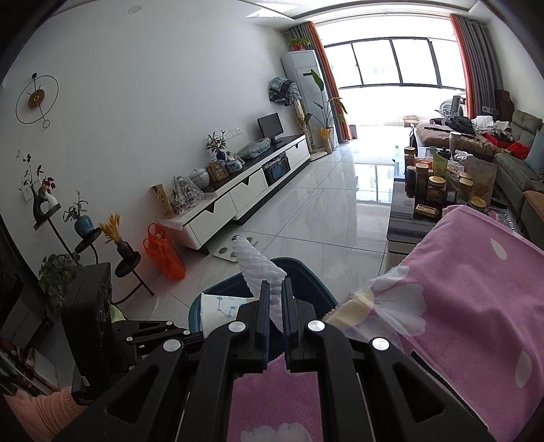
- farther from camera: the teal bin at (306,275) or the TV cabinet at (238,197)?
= TV cabinet
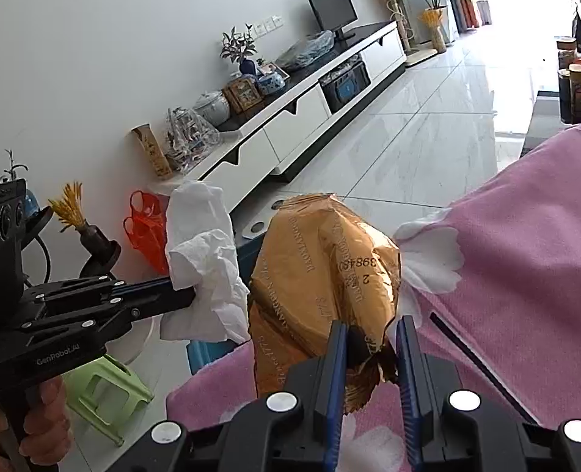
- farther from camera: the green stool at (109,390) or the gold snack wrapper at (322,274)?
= green stool
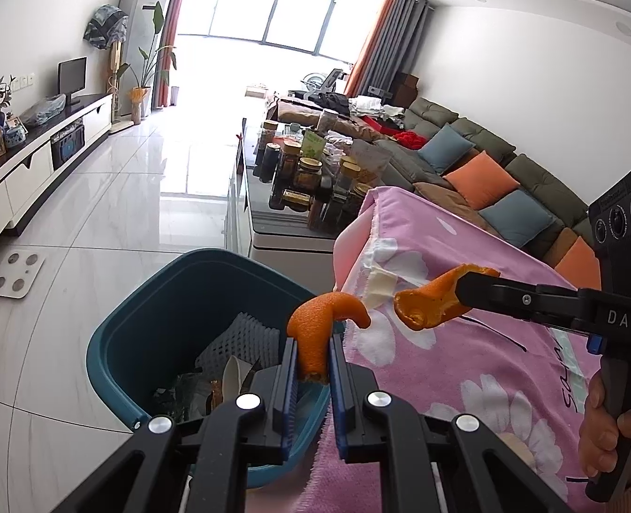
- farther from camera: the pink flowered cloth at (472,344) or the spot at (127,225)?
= spot at (127,225)
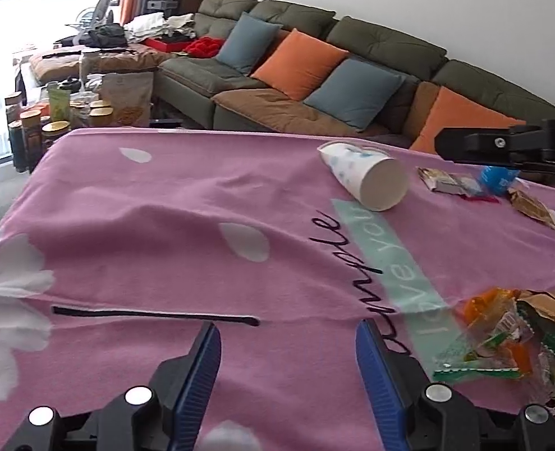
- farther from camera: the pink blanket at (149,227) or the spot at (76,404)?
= pink blanket at (149,227)
